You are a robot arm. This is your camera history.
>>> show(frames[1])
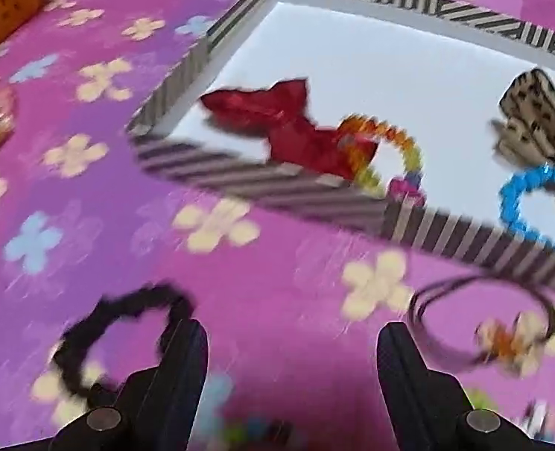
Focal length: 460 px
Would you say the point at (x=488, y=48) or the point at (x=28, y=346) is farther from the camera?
The point at (x=488, y=48)

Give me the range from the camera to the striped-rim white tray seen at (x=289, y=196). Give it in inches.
9.2 in

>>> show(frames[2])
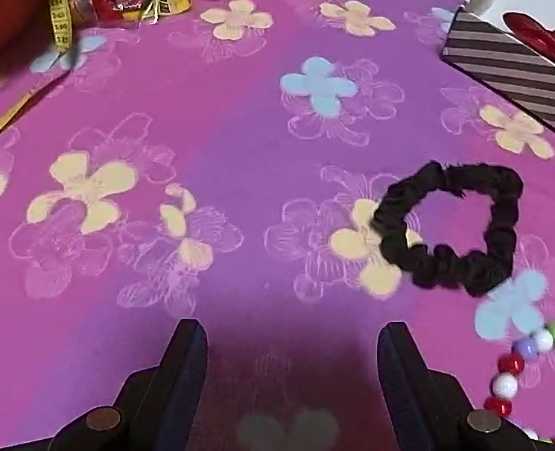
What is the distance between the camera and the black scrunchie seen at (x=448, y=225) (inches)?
7.4 in

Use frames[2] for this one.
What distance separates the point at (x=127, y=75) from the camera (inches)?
8.8 in

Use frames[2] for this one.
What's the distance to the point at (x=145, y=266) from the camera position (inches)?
6.7 in

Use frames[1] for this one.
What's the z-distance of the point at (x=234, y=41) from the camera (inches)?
13.1 in

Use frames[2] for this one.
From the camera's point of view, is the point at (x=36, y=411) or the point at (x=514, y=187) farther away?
The point at (x=514, y=187)

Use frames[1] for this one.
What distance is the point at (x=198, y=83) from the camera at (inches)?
11.8 in

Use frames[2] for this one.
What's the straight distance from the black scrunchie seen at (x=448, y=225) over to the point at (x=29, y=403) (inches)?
7.2 in

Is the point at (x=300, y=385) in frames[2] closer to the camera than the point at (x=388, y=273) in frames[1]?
Yes

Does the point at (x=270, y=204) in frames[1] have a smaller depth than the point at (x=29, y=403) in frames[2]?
No

